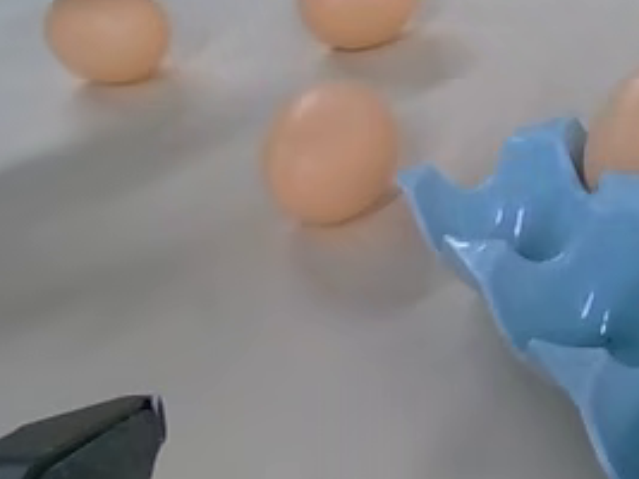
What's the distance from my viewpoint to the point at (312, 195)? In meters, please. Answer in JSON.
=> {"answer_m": 0.28}
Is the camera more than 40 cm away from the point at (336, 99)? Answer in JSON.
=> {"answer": false}
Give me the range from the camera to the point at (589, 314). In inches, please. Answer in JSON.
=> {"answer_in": 9}
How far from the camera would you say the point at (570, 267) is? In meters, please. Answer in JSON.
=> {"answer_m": 0.22}
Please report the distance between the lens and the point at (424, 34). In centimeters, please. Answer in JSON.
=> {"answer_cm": 39}
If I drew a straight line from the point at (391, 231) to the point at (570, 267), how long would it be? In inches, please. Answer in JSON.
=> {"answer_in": 3}
